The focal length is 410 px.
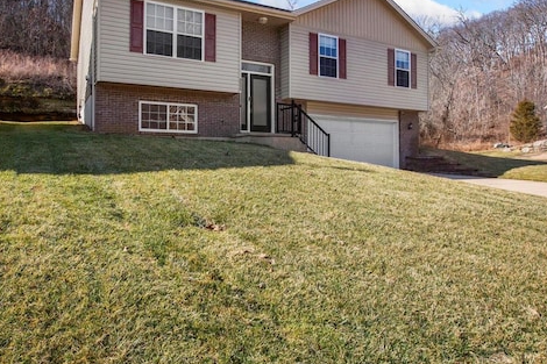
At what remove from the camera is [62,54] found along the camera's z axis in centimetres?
2473

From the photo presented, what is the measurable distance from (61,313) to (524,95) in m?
53.2

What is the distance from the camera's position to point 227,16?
40.0 ft

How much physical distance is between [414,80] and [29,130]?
14.2 meters

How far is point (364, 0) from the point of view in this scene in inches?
602

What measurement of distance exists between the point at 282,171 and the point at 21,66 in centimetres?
1941

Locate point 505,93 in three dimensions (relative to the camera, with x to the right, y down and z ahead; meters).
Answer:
(25.91, -10.01, 47.70)

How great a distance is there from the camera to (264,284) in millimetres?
3129

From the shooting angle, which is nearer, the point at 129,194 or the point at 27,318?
the point at 27,318

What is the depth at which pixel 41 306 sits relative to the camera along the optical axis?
246cm

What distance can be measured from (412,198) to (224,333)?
4.10 meters

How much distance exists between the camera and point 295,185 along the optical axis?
5826mm

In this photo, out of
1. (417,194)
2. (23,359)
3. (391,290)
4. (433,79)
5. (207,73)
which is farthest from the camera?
(433,79)

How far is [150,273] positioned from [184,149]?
539 centimetres

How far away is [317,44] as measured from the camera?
14.1 metres

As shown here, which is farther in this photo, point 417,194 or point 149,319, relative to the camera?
point 417,194

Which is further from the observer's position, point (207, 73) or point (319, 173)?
point (207, 73)

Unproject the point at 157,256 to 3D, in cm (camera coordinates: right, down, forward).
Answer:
(-93, 59, 326)

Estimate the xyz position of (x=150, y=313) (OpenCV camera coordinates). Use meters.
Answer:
(-0.77, 0.82, 2.59)

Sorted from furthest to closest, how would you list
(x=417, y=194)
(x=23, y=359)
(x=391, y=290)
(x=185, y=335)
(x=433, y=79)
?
(x=433, y=79), (x=417, y=194), (x=391, y=290), (x=185, y=335), (x=23, y=359)

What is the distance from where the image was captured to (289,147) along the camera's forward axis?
1233 centimetres

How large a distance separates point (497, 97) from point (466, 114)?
30.4 ft

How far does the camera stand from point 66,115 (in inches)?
752
